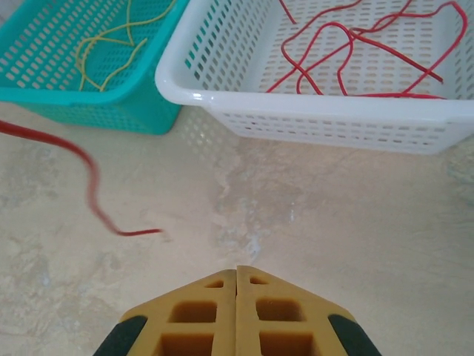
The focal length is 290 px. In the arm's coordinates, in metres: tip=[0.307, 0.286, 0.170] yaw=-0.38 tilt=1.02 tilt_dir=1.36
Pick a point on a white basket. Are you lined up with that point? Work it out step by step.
White basket: at (221, 61)
Where the gripper would land, going straight down: (292, 320)
Offset right in the picture ≈ -0.043 m
Offset up in the picture ≈ 0.232 m
Picture right, in the arm's axes = (cos(yaw), sin(yaw)) = (cos(-0.38), sin(-0.38)) = (0.929, -0.371)
Picture up, in the arm's axes = (-sin(yaw), cos(yaw)) = (0.371, 0.929)
Move = offset right · picture right + offset up · picture up = -0.043 · (0.929, -0.371) + 0.232 · (0.371, 0.929) = (0.046, 0.231) m
Goal = tip + move = (0.307, 0.286) + (0.046, 0.231) = (0.353, 0.517) m
Distance to move = √(0.046² + 0.231²) = 0.236 m
Lined up (within 0.02 m)? 0.236 ≥ 0.02, so no
